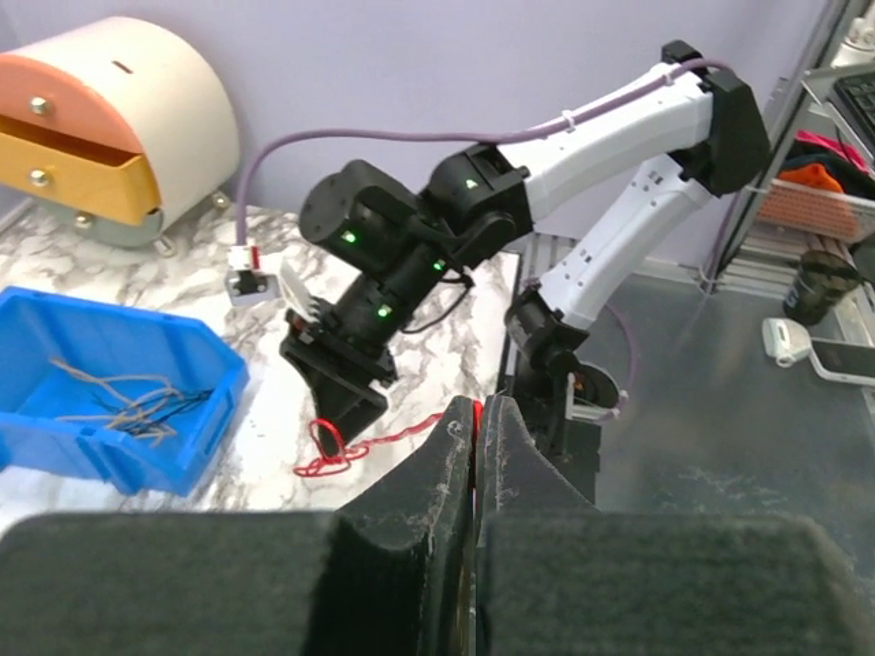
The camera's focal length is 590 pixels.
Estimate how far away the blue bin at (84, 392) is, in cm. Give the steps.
Actual span ≈ 17.4 cm
Endpoints: (70, 476), (100, 303)
Span in pixels = √((100 − 70)² + (476 − 303)²) = 176 px
Distance from the camera = focal length × actual span ÷ span in pixels = 590 × 17.4 ÷ 176 = 58.3 cm
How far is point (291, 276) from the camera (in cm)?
48.7
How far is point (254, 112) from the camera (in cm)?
85.9
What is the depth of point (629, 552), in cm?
3.2
